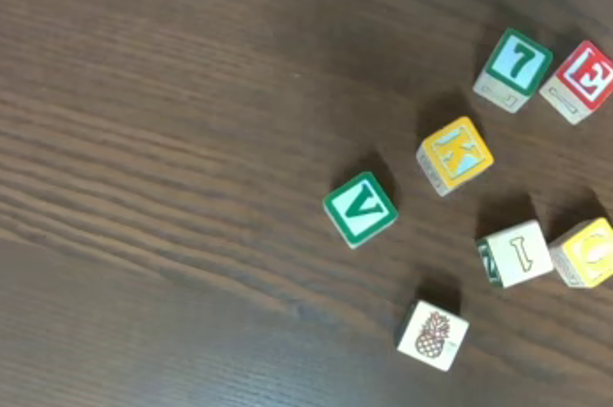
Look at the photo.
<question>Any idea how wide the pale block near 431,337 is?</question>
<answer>The breadth of the pale block near 431,337 is about 3.3 cm.</answer>
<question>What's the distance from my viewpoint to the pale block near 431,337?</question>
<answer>The z-distance from the camera to the pale block near 431,337 is 31.0 cm.</answer>
